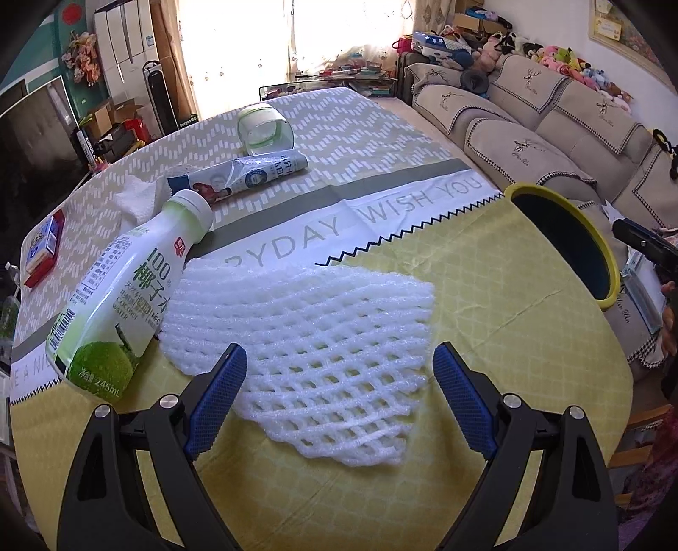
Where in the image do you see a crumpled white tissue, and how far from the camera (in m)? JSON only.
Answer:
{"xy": [136, 199], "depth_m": 0.185}

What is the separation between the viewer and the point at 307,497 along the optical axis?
8.8cm

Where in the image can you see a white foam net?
[305, 338]

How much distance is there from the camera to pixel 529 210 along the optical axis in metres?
0.329

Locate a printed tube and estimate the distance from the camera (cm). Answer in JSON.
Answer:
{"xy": [242, 176], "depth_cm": 19.8}

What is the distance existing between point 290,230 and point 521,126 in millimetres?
1613

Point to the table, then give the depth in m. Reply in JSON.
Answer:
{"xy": [487, 288], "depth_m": 0.154}

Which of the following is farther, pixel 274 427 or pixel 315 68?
pixel 315 68

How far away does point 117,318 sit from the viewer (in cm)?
9.6

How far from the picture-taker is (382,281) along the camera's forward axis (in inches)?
5.34

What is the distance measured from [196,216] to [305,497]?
0.586ft

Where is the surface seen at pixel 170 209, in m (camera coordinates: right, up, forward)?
(-0.112, 0.047, 0.145)

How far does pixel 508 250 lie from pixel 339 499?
202 millimetres

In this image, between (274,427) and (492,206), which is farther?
(492,206)

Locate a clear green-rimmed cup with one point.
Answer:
(265, 131)

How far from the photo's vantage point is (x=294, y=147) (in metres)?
0.258

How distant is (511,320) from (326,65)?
280.0 centimetres

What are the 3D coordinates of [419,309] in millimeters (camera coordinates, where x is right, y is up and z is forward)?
(42, -15, 128)

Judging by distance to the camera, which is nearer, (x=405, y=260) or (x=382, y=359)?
(x=382, y=359)

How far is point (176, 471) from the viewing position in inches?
1.60

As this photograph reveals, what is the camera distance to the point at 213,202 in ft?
0.653

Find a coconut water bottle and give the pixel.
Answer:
(122, 296)

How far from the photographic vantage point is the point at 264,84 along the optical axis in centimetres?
195.9
